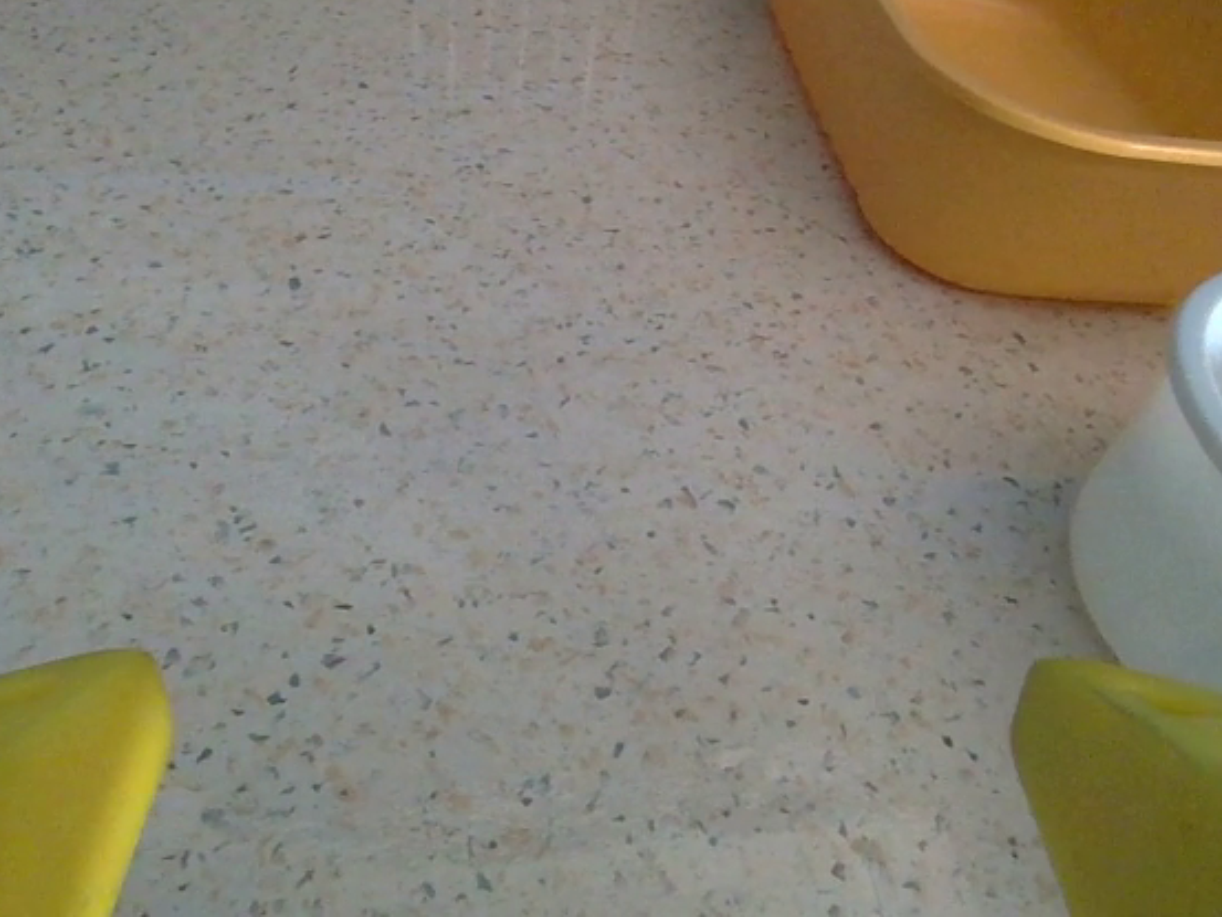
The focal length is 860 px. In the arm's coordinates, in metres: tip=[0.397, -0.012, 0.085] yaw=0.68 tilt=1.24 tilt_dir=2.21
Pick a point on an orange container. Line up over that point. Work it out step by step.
Orange container: pixel (1035, 54)
Going straight down, the gripper lands at: (532, 880)
Error right in the picture ≈ 0.197 m
Error up in the picture ≈ 0.319 m
Picture right, in the arm's axes = (cos(yaw), sin(yaw)) = (cos(0.68), sin(0.68)) = (0.778, 0.629)
Picture up, in the arm's axes = (-sin(yaw), cos(yaw)) = (-0.629, 0.778)
Move = error right × picture right + error up × picture up = 0.197 × (0.778, 0.629) + 0.319 × (-0.629, 0.778) = (-0.047, 0.372) m
Goal = tip + move = (0.397, -0.012) + (-0.047, 0.372) = (0.350, 0.360) m
Distance to move = √((-0.047)² + 0.372²) = 0.375 m
Lined up before moving (within 0.02 m)? 0.375 ≥ 0.02, so no
